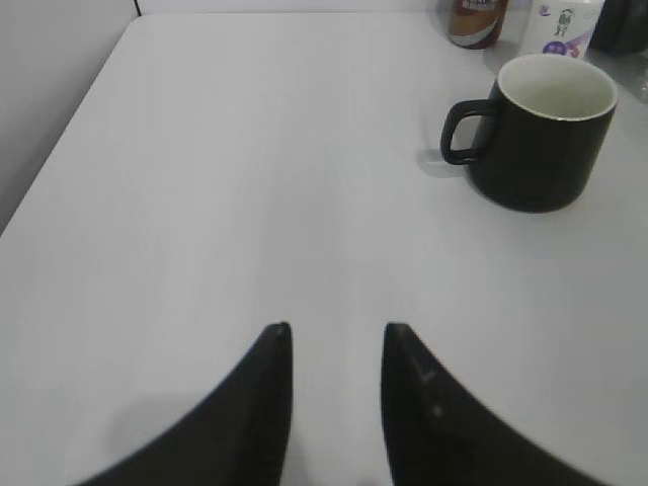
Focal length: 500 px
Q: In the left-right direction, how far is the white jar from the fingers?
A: For the white jar: 19.9 centimeters to the right.
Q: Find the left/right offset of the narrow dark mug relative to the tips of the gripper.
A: 13.4 centimeters to the right to line up with the narrow dark mug.
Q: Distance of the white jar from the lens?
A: Maybe 43.2 centimeters.
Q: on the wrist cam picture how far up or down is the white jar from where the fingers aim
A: 7.8 centimeters up in the tool frame.
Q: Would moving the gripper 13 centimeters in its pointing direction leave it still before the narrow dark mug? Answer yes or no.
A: yes
